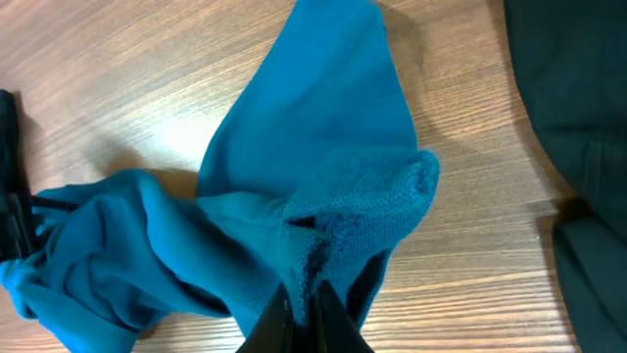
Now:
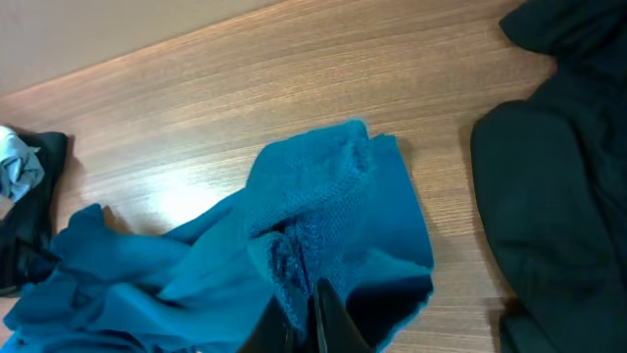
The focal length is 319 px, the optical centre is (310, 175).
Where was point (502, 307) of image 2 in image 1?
[555, 211]
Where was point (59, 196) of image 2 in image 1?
[24, 162]
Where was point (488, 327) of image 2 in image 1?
[537, 238]
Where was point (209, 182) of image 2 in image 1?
[177, 117]
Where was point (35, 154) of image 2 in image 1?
out of view
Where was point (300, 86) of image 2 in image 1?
out of view
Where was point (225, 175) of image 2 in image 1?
[193, 104]
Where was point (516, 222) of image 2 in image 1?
[576, 96]
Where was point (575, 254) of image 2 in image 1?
out of view
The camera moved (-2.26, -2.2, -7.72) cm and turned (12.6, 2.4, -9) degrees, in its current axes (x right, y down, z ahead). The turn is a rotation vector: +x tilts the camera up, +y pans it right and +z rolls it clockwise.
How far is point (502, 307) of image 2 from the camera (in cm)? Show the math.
Match in image 1: (555, 211)
Lens distortion: small
Without the rotation = (555, 211) rotated by (-12.6, -2.4, 9) degrees = (535, 322)
Parallax in x = 535 − 502 = 33 px
Pixels from centre = 535 − 310 = 225 px
Depth = (focal length × move right − pixels from centre × move ahead) ÷ parallax = (319 × (-2.26) − 225 × (-7.72)) ÷ 33 = (-720.94 − (-1737)) ÷ 33 = 1016.06 ÷ 33 = 30.8 cm
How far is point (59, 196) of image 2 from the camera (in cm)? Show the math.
Match in image 1: (24, 162)
Lens distortion: small
Without the rotation = (24, 162) rotated by (-12.6, -2.4, 9) degrees = (-1, 185)
Parallax in x = -1 − 59 = -60 px
Pixels from centre = -1 − 310 = -311 px
Depth = (focal length × move right − pixels from centre × move ahead) ÷ parallax = (319 × (-2.26) − (-311) × (-7.72)) ÷ (-60) = (-720.94 − 2400.92) ÷ (-60) = -3121.86 ÷ (-60) = 52.0 cm
